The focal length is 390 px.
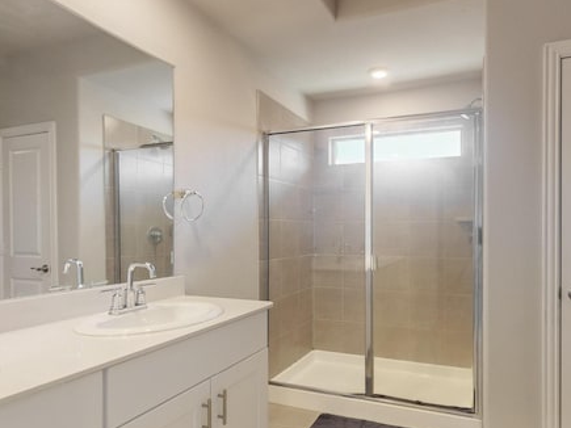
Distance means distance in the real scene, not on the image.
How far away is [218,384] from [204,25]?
6.13ft

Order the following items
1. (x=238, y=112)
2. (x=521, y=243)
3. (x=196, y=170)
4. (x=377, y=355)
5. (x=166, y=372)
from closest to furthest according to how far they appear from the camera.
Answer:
(x=166, y=372) < (x=521, y=243) < (x=196, y=170) < (x=238, y=112) < (x=377, y=355)

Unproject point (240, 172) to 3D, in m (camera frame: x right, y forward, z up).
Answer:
(-0.28, 2.58, 0.26)

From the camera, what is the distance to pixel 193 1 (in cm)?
216

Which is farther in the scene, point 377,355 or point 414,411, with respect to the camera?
point 377,355

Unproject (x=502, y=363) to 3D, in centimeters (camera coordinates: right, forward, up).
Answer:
(107, 182, -73)

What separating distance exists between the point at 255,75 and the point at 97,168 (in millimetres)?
1398

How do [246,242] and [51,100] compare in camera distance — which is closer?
[51,100]

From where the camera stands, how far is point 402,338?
10.2ft

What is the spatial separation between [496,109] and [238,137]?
1493 mm

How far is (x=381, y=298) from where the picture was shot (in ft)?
10.3

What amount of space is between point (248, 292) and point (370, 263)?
92cm

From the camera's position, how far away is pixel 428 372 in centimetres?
297

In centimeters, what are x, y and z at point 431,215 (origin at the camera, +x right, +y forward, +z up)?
(116, 305, -2)

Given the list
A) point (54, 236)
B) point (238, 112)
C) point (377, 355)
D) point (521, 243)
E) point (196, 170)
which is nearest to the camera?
point (54, 236)

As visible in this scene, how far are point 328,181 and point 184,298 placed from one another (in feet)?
6.00

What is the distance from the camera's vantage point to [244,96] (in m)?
2.63

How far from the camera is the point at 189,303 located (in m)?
1.72

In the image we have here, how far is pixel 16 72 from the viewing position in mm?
1445

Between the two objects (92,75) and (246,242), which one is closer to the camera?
(92,75)

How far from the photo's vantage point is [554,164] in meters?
1.74

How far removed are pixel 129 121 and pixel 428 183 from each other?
222 cm

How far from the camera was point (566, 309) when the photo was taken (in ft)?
5.63
